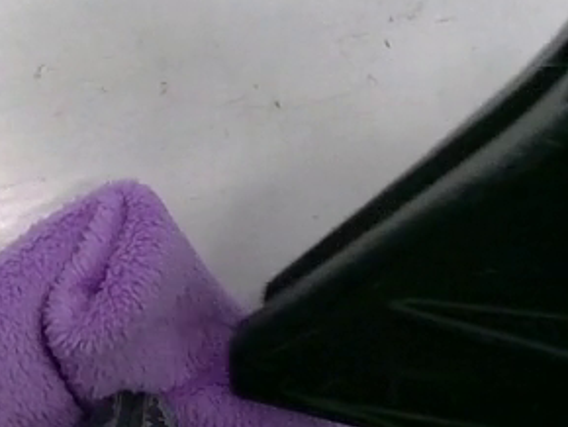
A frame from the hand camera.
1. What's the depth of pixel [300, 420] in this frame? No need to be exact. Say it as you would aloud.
one hundred fifty-five millimetres
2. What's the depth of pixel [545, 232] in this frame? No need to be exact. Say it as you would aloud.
one hundred eight millimetres
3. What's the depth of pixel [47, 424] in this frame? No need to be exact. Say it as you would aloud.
one hundred twenty-seven millimetres
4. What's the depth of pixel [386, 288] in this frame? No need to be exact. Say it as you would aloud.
one hundred twenty-one millimetres
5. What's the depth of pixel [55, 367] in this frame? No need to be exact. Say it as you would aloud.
one hundred thirty-two millimetres
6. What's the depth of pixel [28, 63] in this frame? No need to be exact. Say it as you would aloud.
one hundred sixty millimetres
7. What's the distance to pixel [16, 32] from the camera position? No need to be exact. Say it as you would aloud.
one hundred sixty millimetres
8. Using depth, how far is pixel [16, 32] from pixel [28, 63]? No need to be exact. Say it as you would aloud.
seven millimetres
